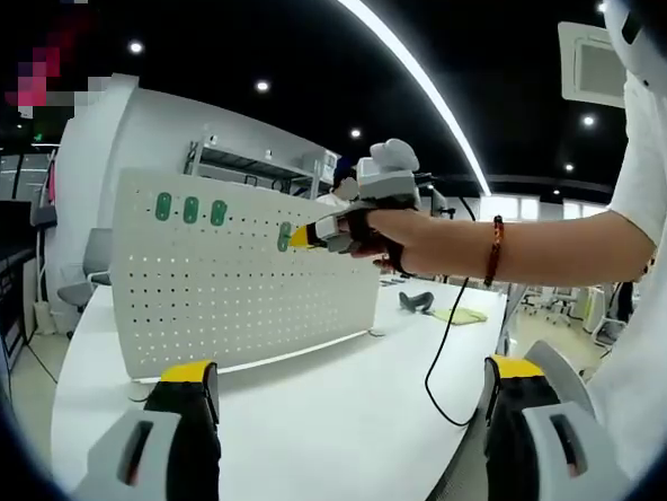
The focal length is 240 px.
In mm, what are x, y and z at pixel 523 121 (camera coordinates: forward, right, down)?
(2204, 2676, -1870)

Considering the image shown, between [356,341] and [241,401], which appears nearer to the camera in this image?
[241,401]

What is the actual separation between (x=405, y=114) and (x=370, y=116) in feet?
1.757

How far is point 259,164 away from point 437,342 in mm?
2525

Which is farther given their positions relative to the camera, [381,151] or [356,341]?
[356,341]

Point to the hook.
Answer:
(284, 237)

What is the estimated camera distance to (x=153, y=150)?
6.242 ft

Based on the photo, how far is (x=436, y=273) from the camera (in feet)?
0.724

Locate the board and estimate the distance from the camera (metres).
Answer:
[240, 291], 0.432 metres

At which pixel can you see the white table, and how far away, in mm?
(319,427), 300 mm

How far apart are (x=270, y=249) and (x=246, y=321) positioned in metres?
0.153

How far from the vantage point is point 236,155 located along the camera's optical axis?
2174 millimetres

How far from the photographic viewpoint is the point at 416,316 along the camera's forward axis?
3.164 ft

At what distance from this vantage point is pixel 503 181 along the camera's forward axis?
4.289m

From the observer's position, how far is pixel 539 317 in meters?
3.270

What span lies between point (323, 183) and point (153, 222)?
2.977 meters

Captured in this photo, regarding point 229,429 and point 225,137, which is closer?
point 229,429

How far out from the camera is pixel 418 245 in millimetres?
222

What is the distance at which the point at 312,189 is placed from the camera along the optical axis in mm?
2862

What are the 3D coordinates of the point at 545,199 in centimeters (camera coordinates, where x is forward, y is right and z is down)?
(397.0, 514.1, -127.4)
